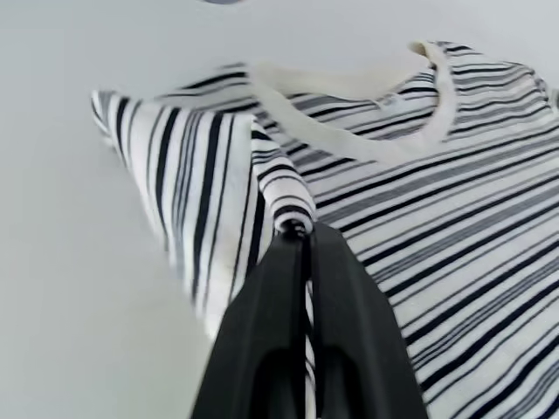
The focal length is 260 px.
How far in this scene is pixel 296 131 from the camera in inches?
6.88

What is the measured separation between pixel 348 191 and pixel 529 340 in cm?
14.3

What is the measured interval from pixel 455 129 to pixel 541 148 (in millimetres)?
94

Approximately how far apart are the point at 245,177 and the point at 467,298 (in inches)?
6.04

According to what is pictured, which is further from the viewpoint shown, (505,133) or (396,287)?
(505,133)

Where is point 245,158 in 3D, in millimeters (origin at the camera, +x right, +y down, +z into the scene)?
(-22, -32, 130)

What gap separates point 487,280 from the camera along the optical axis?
0.567 ft

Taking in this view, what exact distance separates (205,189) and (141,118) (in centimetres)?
5.5

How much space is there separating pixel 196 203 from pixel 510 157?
253mm

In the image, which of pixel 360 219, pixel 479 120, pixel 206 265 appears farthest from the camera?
pixel 479 120

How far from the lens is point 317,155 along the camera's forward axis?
0.570ft

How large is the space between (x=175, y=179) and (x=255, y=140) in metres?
0.044

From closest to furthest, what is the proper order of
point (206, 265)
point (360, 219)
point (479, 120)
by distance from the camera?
point (206, 265) < point (360, 219) < point (479, 120)

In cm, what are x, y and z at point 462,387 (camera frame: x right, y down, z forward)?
(9.2, 8.8, 14.1)

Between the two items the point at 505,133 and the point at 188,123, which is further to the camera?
the point at 505,133

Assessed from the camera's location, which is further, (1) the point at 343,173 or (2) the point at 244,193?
(1) the point at 343,173

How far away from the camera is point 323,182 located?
16.7 centimetres

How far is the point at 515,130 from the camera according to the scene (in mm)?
236

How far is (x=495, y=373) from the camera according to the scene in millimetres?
147

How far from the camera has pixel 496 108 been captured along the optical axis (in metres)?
0.239

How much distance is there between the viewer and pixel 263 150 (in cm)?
13.2

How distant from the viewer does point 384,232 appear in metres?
0.168

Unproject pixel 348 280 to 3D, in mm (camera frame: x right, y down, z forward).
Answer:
(14, 14, 65)
